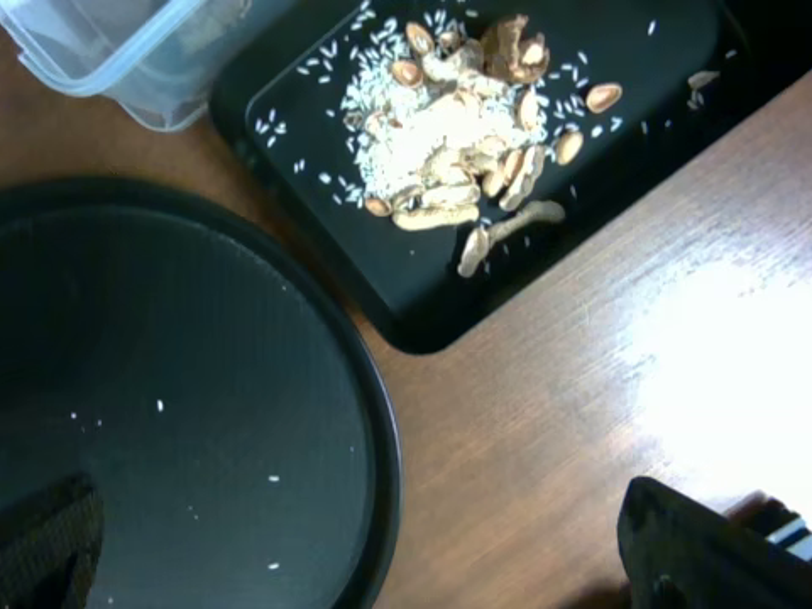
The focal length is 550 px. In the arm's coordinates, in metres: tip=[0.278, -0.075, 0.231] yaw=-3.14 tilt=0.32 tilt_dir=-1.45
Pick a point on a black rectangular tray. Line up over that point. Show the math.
Black rectangular tray: pixel (751, 39)
Going straight down, the gripper lands at: (374, 323)
Offset right in the picture ~ 0.203 m
Offset up in the picture ~ 0.157 m
Picture right, in the arm's axes = (cos(yaw), sin(yaw)) = (cos(-3.14), sin(-3.14)) = (-1.000, -0.002)
Picture up, in the arm's axes = (-sin(yaw), cos(yaw)) = (0.002, -1.000)
Move = offset right * picture right + offset up * picture up = 0.203 * (-1.000, -0.002) + 0.157 * (0.002, -1.000) = (-0.203, -0.157) m
Goal = tip + move = (0.278, -0.075) + (-0.203, -0.157) = (0.075, -0.232) m
Distance to move = sqrt((-0.203)**2 + (-0.157)**2) = 0.257 m
Lined up before moving (within 0.02 m)? 0.257 >= 0.02, so no
